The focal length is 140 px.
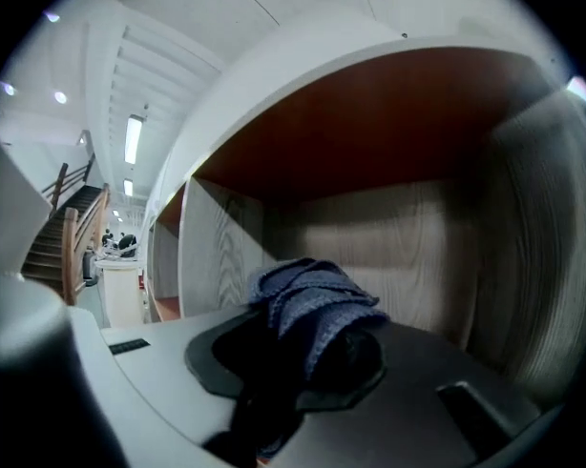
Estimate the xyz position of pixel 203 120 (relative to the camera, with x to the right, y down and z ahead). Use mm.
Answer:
(-539, -689, 651)

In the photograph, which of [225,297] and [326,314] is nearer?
[326,314]

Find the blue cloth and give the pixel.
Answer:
(312, 298)

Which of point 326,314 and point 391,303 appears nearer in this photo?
point 326,314

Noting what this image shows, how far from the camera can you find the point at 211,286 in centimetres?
12.8

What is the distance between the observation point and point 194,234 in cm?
11.9

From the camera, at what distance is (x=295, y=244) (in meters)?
0.205

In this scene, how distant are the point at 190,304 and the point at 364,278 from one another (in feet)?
0.592

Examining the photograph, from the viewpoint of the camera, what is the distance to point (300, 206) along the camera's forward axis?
0.672 ft

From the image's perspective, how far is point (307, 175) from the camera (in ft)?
0.430

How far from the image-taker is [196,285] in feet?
0.377

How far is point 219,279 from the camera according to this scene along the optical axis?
0.446ft

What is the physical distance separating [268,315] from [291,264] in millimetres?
41

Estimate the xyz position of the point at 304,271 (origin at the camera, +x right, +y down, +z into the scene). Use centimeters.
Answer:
(0.9, 2.8, 10.7)

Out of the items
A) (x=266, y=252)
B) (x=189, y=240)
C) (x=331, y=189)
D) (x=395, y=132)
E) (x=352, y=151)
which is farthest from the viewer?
(x=266, y=252)

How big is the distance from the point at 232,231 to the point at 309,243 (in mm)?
100

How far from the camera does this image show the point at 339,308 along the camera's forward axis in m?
0.077

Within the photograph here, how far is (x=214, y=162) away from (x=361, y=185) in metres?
0.146
